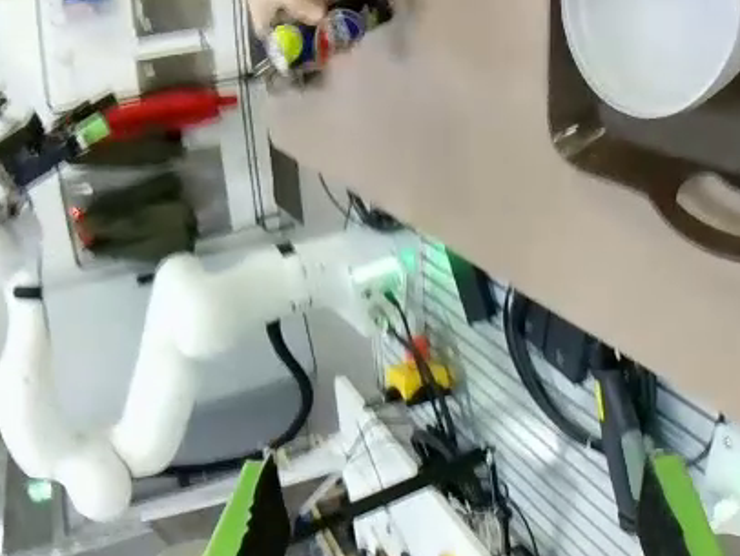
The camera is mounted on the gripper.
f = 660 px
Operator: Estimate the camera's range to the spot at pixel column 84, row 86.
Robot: 3.80m
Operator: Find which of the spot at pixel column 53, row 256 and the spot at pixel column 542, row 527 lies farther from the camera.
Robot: the spot at pixel column 53, row 256
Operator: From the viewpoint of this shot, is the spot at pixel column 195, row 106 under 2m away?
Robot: no
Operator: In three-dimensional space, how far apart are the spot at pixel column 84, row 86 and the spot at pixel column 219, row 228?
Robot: 1.35m
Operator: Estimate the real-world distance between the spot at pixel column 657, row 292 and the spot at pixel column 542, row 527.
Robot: 0.60m
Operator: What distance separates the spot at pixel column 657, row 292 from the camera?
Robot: 0.38m
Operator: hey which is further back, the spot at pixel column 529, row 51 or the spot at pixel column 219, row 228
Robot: the spot at pixel column 219, row 228
